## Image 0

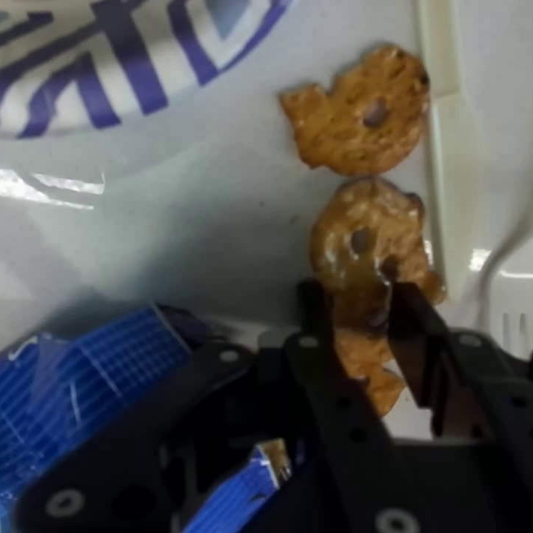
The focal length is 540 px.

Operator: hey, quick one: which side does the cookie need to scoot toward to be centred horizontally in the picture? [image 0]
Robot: left
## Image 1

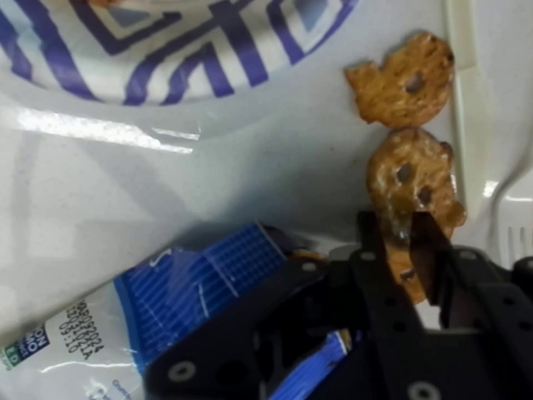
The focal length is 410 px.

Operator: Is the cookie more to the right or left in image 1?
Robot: right
